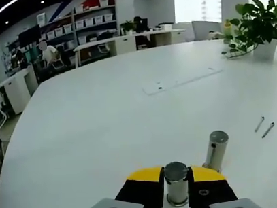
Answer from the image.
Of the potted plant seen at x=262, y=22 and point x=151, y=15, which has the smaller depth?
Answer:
the potted plant seen at x=262, y=22
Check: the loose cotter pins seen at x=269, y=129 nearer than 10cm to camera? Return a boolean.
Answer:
false
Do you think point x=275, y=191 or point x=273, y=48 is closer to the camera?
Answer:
point x=275, y=191
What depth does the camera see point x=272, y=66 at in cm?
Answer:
42.3cm
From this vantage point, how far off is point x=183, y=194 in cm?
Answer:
11.4cm
